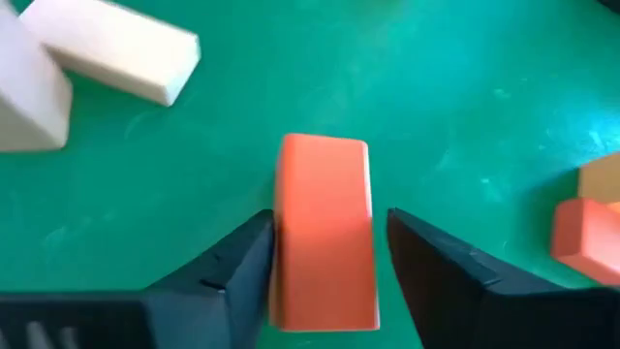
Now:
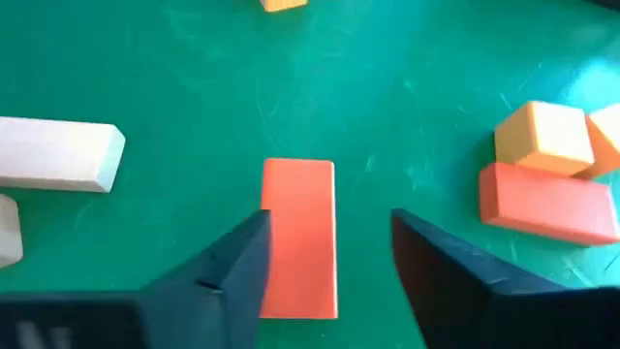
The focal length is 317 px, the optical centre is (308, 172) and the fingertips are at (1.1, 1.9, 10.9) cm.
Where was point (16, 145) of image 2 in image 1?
[84, 27]
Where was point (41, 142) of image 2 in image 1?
[115, 31]
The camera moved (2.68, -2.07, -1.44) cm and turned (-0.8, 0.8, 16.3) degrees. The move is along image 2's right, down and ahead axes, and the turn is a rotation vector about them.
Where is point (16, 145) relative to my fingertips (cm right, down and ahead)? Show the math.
Match in image 1: (84, 27)
Lens distortion: small
With the camera's turn undone = (84, 27) rotated by (0.8, -0.8, -16.3) degrees = (43, 91)
Shift in y = 91 - 145 = -54 px
Pixels from centre = 91 - 172 = -81 px
Depth = (focal length * move down - pixels from centre * move ahead) / shift = (317 * (-2.07) - (-81) * (-1.44)) / (-54) = (-656.19 - 116.64) / (-54) = -772.83 / (-54) = 14.3 cm
Right of the camera = (x - centre x) * depth / focal length = (16 - 308) * 14.3 / 317 = -13.2 cm
Down from the camera = (y - centre y) * depth / focal length = (145 - 172) * 14.3 / 317 = -1.2 cm
From the fingertips = (right, down, depth) - fingertips = (-13.2, -1.2, 14.3) - (1.1, 1.9, 10.9) = (-14.3, -3.1, 3.4) cm
If I closed now, would that point be between the fingertips? no
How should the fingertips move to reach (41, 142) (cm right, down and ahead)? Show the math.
Match in image 1: (115, 31)
Lens distortion: small
With the camera's turn undone = (115, 31) rotated by (0.8, -0.8, -16.3) degrees = (75, 86)
Shift in y = 86 - 142 = -56 px
Pixels from centre = 86 - 172 = -86 px
Depth = (focal length * move down - pixels from centre * move ahead) / shift = (317 * (-2.07) - (-86) * (-1.44)) / (-56) = (-656.19 - 123.84) / (-56) = -780.03 / (-56) = 13.9 cm
Right of the camera: about -11.9 cm
Down from the camera: about -1.3 cm
From the fingertips = (right, down, depth) - fingertips = (-11.9, -1.3, 13.9) - (1.1, 1.9, 10.9) = (-13.0, -3.2, 3.0) cm
If I closed now, would that point be between the fingertips? no
